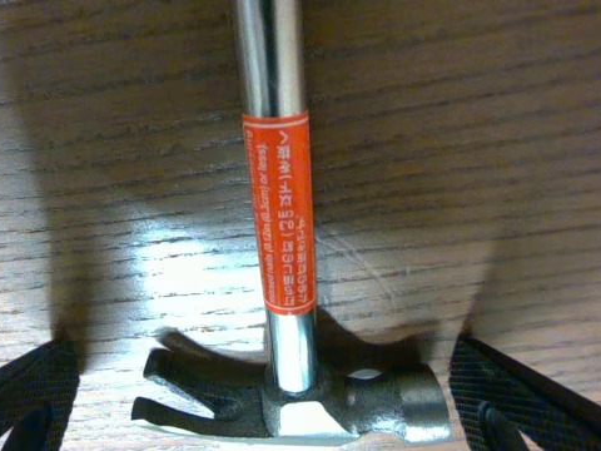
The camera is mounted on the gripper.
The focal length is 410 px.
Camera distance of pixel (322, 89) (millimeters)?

It's about 67 millimeters away.

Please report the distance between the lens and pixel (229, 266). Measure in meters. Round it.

The depth is 0.08 meters.

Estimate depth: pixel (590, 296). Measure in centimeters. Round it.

Approximately 9 centimeters.

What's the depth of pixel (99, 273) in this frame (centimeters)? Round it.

Estimated at 8 centimeters.

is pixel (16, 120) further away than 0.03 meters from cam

yep

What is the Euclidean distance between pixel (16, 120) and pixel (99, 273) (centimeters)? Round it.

Around 3 centimeters, point to point.

